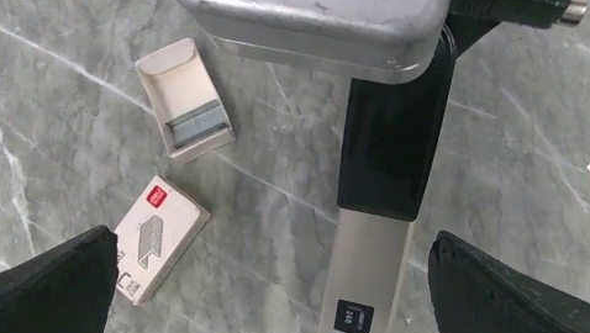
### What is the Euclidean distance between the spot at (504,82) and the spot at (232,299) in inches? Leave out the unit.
6

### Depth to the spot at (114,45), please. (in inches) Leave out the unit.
11

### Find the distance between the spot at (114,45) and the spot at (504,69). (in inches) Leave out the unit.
8

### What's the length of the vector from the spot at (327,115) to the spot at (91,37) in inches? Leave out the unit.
5

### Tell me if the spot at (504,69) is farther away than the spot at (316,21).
yep

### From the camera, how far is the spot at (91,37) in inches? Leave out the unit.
11

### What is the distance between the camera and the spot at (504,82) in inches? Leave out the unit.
10

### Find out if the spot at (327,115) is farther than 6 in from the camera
yep

